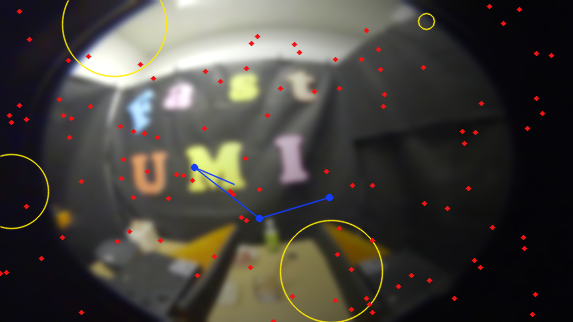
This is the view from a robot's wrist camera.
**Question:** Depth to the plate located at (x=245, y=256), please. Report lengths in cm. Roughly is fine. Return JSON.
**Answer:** {"value_cm": 58}

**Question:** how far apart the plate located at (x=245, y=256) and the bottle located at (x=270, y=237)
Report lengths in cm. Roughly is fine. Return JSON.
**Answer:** {"value_cm": 17}

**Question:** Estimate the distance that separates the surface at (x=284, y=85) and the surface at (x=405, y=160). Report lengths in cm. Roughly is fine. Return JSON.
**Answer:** {"value_cm": 87}

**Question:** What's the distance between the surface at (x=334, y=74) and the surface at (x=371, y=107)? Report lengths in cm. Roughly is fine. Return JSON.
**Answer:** {"value_cm": 45}

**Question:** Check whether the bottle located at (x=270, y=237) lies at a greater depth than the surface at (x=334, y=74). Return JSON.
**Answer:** {"value": false}

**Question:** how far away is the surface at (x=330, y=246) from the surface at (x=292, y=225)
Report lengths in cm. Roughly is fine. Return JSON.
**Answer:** {"value_cm": 86}

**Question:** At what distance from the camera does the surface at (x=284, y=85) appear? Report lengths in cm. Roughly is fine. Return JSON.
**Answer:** {"value_cm": 93}

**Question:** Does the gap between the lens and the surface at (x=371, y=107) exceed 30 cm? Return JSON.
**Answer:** {"value": true}

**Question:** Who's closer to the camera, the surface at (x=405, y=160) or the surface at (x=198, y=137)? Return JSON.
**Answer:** {"value": "surface at (x=405, y=160)"}

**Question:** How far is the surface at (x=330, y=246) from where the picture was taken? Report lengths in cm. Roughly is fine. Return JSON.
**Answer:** {"value_cm": 10}

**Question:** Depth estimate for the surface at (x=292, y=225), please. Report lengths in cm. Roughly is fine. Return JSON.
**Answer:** {"value_cm": 88}

